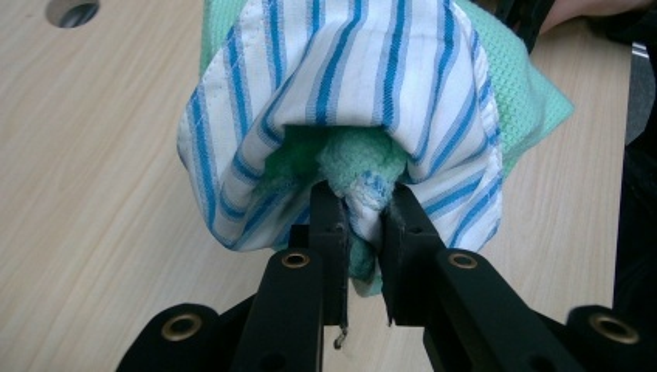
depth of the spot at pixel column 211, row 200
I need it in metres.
0.097 m.
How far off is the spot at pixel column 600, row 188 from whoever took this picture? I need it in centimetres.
27.2 cm.
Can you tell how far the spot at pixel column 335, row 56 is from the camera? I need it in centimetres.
8.1 cm.
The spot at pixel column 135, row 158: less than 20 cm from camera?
No.
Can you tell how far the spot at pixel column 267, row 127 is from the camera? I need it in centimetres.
8.2 cm.
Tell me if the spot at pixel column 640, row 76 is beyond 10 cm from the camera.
Yes.
